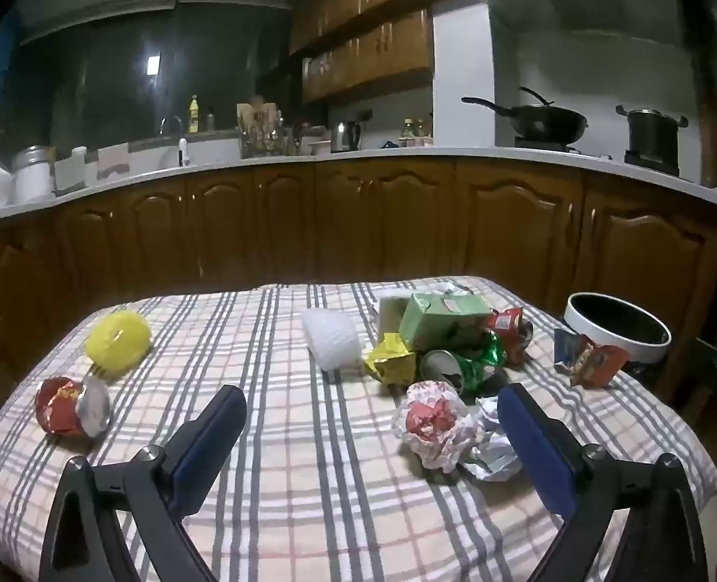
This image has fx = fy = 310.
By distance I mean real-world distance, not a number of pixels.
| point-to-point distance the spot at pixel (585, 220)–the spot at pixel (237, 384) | 865 millimetres |
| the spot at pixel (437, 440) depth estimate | 210 millimetres |
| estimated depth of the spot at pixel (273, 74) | 1804 millimetres |
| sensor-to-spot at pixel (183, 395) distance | 299 millimetres |
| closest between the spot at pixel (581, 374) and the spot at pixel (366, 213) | the spot at pixel (581, 374) |
